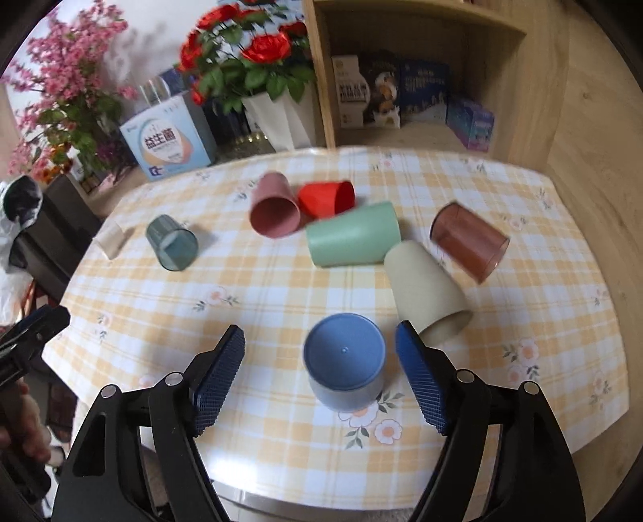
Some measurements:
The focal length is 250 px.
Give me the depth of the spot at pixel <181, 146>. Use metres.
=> 0.580
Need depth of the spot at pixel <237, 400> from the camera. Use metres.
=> 0.232
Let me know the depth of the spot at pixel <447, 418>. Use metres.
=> 0.056
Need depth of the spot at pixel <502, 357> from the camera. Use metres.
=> 0.211
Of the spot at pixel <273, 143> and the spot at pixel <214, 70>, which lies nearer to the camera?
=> spot at pixel <214, 70>
